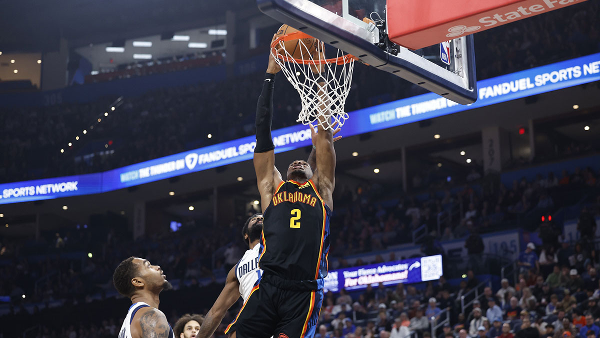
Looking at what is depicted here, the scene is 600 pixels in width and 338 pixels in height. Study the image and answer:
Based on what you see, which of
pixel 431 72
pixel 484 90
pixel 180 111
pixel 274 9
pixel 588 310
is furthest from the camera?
pixel 180 111

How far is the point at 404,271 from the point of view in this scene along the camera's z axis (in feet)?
52.4

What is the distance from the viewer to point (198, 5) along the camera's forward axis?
28875 mm

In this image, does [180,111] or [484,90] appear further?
[180,111]

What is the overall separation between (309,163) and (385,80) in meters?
15.6

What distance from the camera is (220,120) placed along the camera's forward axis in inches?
915

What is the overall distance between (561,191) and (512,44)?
15.3 feet

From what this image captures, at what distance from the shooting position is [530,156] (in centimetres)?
1941

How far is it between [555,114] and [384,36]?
648 inches

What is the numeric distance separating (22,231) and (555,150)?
21.8 m

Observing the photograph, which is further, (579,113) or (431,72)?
(579,113)

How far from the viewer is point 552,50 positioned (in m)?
16.8

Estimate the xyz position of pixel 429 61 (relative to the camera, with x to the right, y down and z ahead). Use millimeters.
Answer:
(920, -765, 4844)

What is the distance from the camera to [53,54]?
31.5m

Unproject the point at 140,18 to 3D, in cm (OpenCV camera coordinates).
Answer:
(-703, -663, 3005)

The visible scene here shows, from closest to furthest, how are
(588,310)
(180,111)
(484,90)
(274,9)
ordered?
1. (274,9)
2. (588,310)
3. (484,90)
4. (180,111)

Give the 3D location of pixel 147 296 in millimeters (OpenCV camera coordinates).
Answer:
(-961, 799, 4281)

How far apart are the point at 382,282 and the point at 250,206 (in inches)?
369

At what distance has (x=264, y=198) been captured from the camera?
455cm

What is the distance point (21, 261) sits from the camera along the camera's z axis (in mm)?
24062

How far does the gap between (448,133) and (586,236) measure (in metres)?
7.65

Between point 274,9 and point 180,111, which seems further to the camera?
point 180,111

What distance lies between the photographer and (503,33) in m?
19.2
